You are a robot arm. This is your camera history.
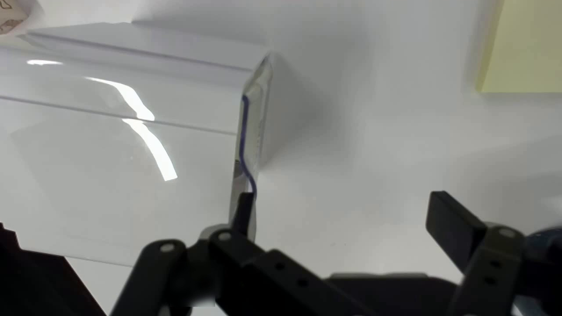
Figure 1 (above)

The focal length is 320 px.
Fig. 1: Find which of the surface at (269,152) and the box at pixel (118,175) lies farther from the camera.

The farther one is the surface at (269,152).

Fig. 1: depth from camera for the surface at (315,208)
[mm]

310 millimetres or so.

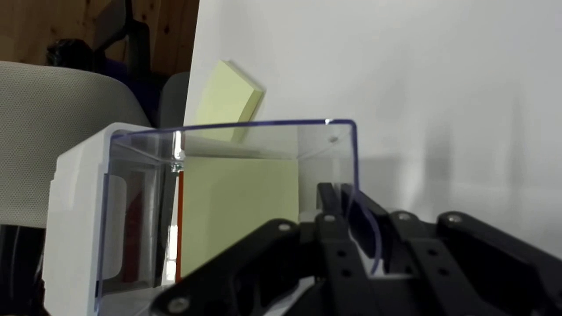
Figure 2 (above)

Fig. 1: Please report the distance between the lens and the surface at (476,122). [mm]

Maybe 263 millimetres.

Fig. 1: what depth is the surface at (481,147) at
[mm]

The camera is 272 millimetres from the surface at (481,147).

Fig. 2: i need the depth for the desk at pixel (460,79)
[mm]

166 millimetres, roughly.

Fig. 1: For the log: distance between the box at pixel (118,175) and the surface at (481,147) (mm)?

roughly 274 millimetres

